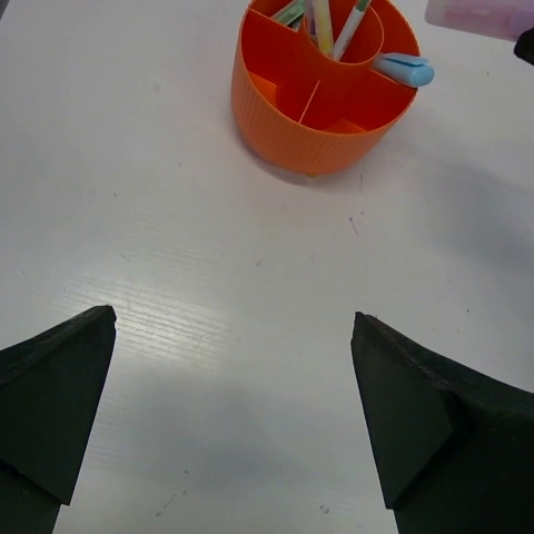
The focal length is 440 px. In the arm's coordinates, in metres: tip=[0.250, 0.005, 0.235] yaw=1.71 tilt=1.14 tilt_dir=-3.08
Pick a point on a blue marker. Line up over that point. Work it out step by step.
Blue marker: at (412, 71)
Going straight down, the gripper lands at: (196, 357)
Offset right in the image ≈ 0.147 m
Offset up in the image ≈ 0.207 m
Image right, in the arm's axes = (cos(yaw), sin(yaw)) = (cos(1.71), sin(1.71)) = (-0.139, 0.990)
Image up, in the arm's axes = (-sin(yaw), cos(yaw)) = (-0.990, -0.139)
Move = offset right * image right + offset up * image up = 0.147 * (-0.139, 0.990) + 0.207 * (-0.990, -0.139) = (-0.225, 0.117) m
Goal = tip + move = (0.250, 0.005) + (-0.225, 0.117) = (0.025, 0.122) m
Distance to move = sqrt((-0.225)^2 + 0.117^2) = 0.254 m
Lined up before moving (within 0.02 m)? 0.254 >= 0.02, so no
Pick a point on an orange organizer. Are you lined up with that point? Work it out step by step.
Orange organizer: at (310, 111)
Going straight down, the gripper lands at: (196, 357)
Offset right in the image ≈ 0.085 m
Offset up in the image ≈ 0.200 m
Image right, in the arm's axes = (cos(yaw), sin(yaw)) = (cos(1.71), sin(1.71)) = (-0.139, 0.990)
Image up, in the arm's axes = (-sin(yaw), cos(yaw)) = (-0.990, -0.139)
Move = offset right * image right + offset up * image up = 0.085 * (-0.139, 0.990) + 0.200 * (-0.990, -0.139) = (-0.210, 0.056) m
Goal = tip + move = (0.250, 0.005) + (-0.210, 0.056) = (0.040, 0.061) m
Distance to move = sqrt((-0.210)^2 + 0.056^2) = 0.217 m
Lined up (within 0.02 m)? 0.217 >= 0.02, so no
